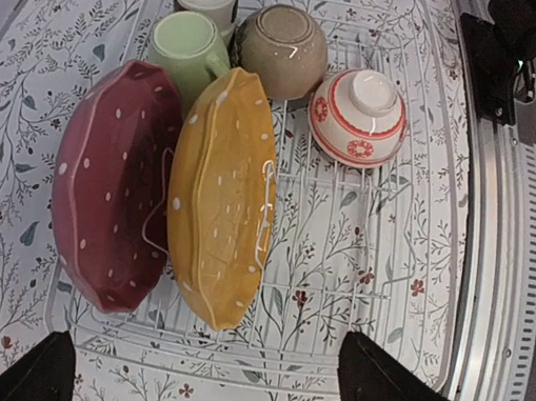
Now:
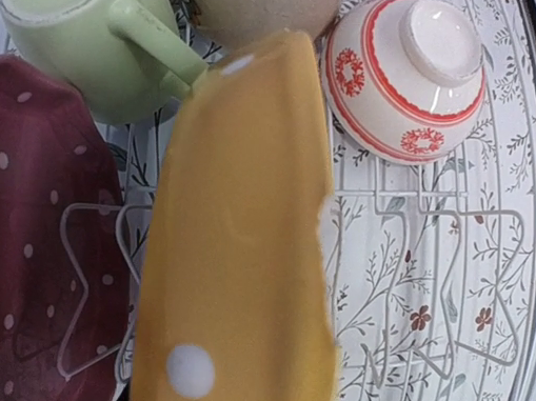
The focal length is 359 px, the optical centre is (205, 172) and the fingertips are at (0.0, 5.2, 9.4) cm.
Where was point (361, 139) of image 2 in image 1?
[326, 148]
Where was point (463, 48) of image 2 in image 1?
[382, 95]
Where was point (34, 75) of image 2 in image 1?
[167, 79]
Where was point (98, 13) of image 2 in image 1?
[201, 58]
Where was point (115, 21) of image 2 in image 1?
[208, 64]
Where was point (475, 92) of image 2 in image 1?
[393, 122]
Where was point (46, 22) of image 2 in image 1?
[177, 57]
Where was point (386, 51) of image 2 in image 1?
[340, 96]
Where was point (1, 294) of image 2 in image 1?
[128, 174]
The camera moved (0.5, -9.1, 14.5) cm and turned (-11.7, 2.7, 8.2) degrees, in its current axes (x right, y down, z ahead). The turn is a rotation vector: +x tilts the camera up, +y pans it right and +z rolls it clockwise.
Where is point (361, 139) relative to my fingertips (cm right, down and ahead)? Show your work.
Match in image 1: (326, 148)
Lens distortion: large, but it has little effect on this depth
Corrected for the turn = (326, 148) rotated by (11.7, -2.7, -8.2) degrees = (302, 57)
Shift in y = 57 − 139 = -82 px
Pixels from centre = 57 − 172 = -115 px
Depth = (focal length × move down − pixels from centre × move ahead) ÷ shift = (359 × (-9.1) − (-115) × 14.5) ÷ (-82) = (-3266.9 − (-1667.5)) ÷ (-82) = -1599.4 ÷ (-82) = 19.5 cm
Right of the camera ≈ 9.1 cm
Down from the camera ≈ -1.9 cm
From the fingertips = (right, down, depth) − fingertips = (9.1, -1.9, 19.5) − (0.0, 5.2, 9.4) = (9.1, -7.1, 10.1) cm
Between the fingers? no
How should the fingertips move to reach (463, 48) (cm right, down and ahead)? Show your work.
Match in image 1: (382, 95)
Lens distortion: too large to triangulate
Depth by eye ≈ 14.6 cm
Right of the camera ≈ 13.5 cm
Down from the camera ≈ -6.5 cm
From the fingertips = (right, down, depth) − fingertips = (13.5, -6.5, 14.6) − (0.0, 5.2, 9.4) = (13.5, -11.7, 5.2) cm
Between the fingers? no
